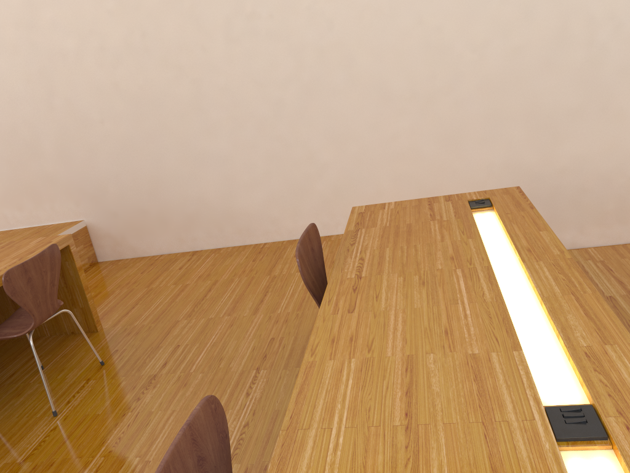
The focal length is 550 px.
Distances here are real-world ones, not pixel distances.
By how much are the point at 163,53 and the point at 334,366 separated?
3.26 metres

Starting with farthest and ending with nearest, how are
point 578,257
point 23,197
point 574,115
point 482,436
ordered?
point 23,197, point 574,115, point 578,257, point 482,436

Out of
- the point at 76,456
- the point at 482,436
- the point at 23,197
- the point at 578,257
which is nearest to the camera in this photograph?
the point at 482,436

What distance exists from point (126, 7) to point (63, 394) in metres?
2.66

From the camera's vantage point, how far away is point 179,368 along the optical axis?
265cm

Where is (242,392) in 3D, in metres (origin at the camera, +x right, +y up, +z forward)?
(-0.31, -0.67, 2.37)

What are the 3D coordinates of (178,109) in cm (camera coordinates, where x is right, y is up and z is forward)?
(-101, 94, 403)

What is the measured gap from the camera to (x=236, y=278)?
3.65 metres

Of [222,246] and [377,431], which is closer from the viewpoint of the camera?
[377,431]

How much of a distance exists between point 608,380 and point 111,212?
4033mm

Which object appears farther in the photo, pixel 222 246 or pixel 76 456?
pixel 222 246

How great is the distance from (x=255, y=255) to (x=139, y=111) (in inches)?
54.6

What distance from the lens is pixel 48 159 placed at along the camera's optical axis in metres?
4.34

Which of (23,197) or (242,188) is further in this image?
(23,197)

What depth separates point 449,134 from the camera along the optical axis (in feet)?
12.4

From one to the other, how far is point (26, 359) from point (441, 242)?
243cm

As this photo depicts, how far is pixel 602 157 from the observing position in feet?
12.1

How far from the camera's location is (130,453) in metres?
2.10

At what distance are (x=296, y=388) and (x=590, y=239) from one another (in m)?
3.32

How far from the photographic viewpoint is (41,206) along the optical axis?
449cm

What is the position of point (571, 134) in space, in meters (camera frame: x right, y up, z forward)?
(1.72, 0.68, 3.66)

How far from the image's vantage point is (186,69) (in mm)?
3920

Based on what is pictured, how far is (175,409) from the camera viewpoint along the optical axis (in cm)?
233
